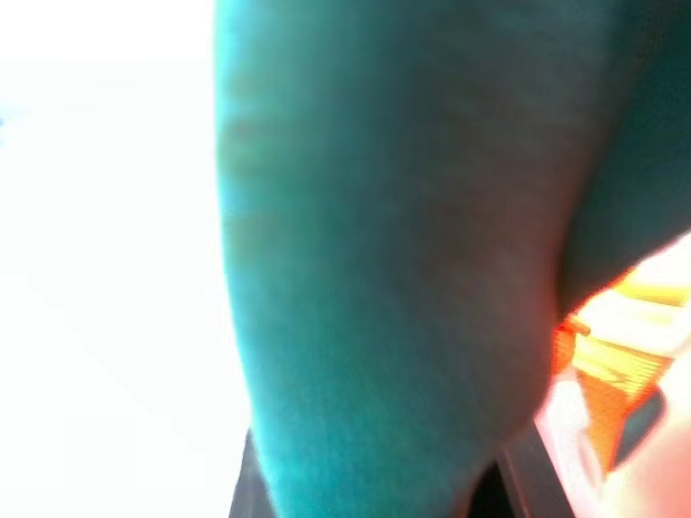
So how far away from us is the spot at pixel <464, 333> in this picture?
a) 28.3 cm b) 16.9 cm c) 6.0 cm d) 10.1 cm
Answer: c
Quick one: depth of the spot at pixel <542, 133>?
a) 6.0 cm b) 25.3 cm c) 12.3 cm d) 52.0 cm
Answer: a
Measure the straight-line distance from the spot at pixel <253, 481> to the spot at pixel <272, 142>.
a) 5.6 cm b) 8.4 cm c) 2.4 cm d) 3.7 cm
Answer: a
